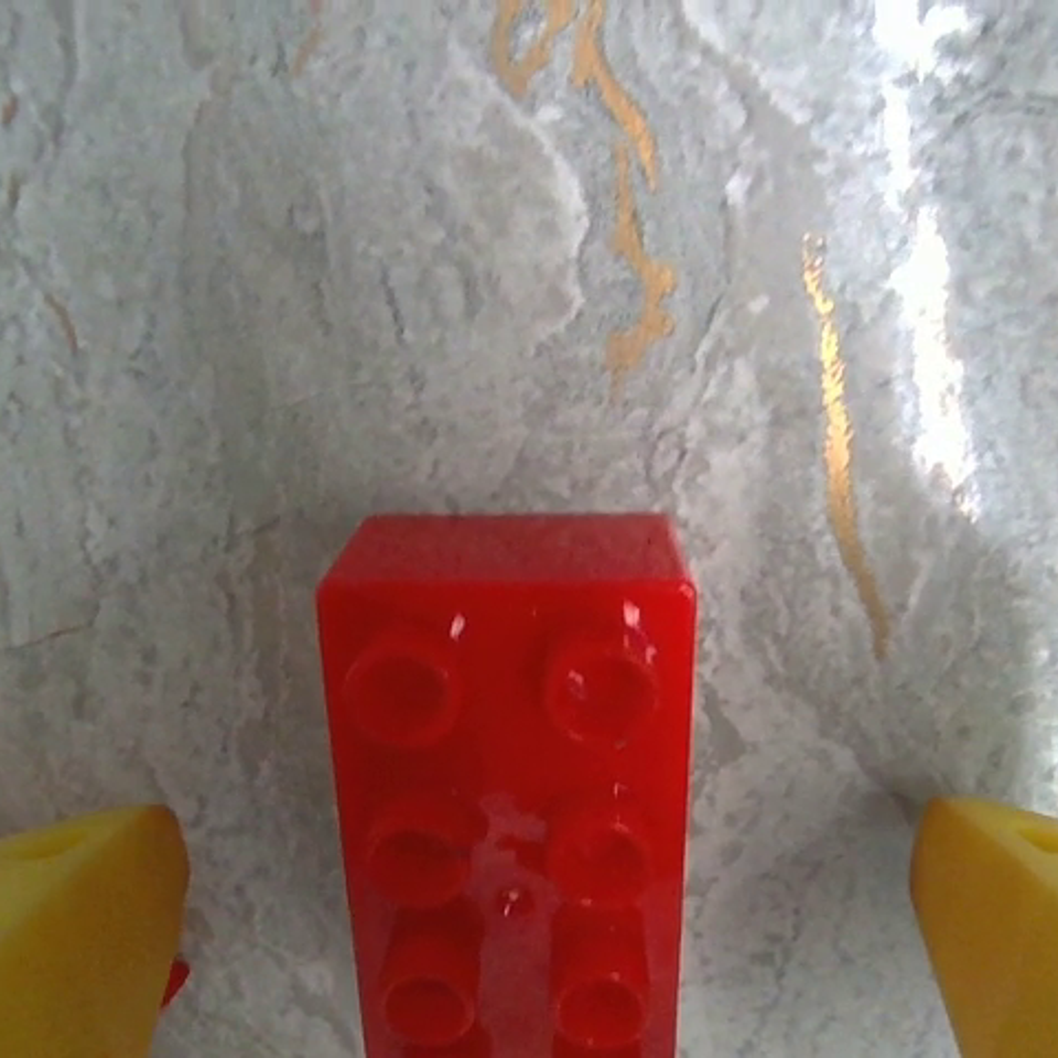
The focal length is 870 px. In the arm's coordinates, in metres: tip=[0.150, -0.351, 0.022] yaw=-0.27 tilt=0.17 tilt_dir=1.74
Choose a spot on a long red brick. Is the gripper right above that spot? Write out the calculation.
Long red brick: at (505, 772)
Going straight down, the gripper lands at: (545, 855)
Error right in the image ~ -0.002 m
Error up in the image ~ 0.020 m
Image right, in the arm's axes = (cos(yaw), sin(yaw)) = (cos(-0.27), sin(-0.27)) = (0.964, -0.267)
Image up, in the arm's axes = (-sin(yaw), cos(yaw)) = (0.267, 0.964)
Move = error right * image right + error up * image up = -0.002 * (0.964, -0.267) + 0.020 * (0.267, 0.964) = (0.003, 0.020) m
Target = tip + move = (0.150, -0.351) + (0.003, 0.020) = (0.153, -0.331) m
Length of the move = sqrt(0.003**2 + 0.020**2) = 0.02022 m
Lined up (within 0.02 m)? 0.02022 >= 0.02, so no
